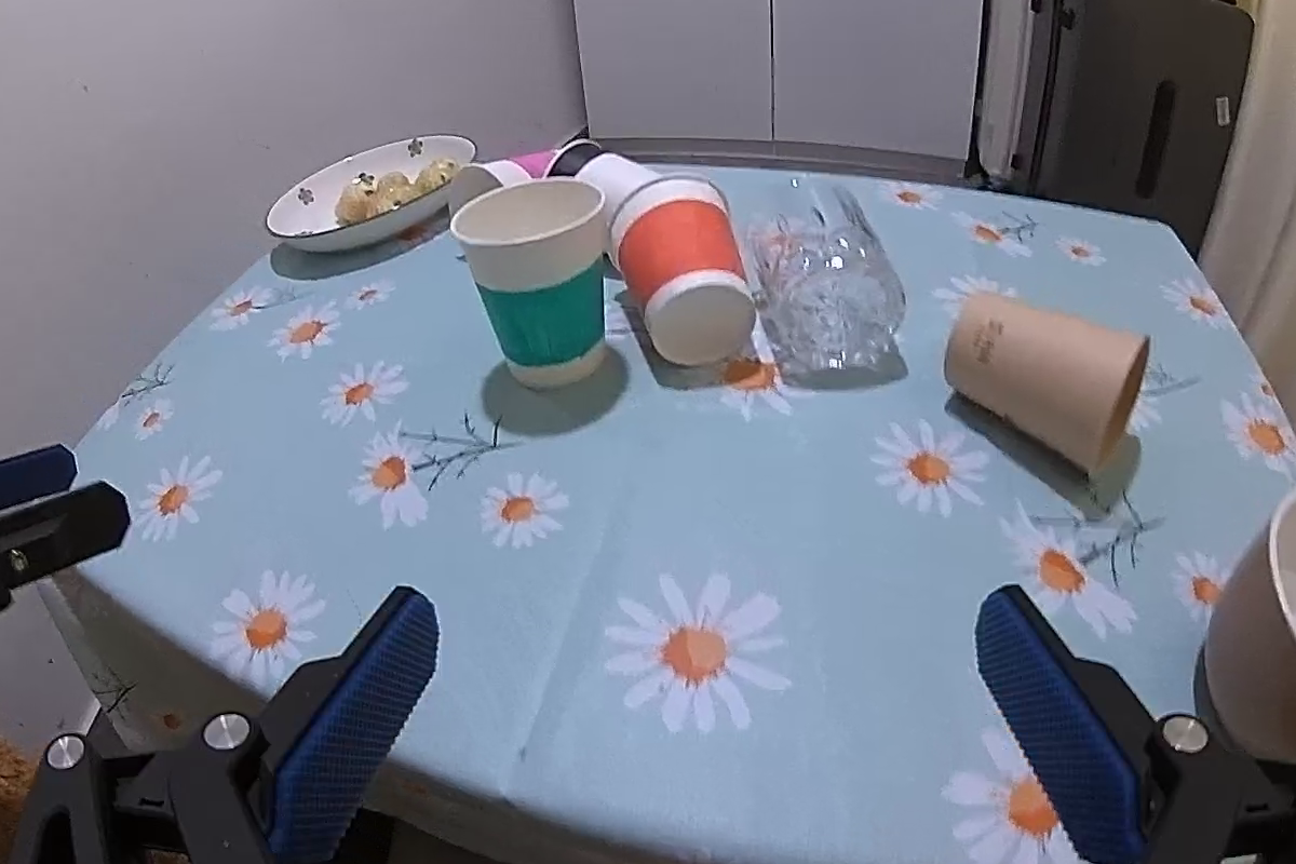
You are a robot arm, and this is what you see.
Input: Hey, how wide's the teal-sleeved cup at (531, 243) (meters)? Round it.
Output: Something like 0.06 meters.
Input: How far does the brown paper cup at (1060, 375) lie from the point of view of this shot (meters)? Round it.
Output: 0.26 meters or so.
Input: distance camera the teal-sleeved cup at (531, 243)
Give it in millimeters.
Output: It's 278 millimeters away.
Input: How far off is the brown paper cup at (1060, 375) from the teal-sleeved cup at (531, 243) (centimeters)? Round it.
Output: It comes to 24 centimeters.
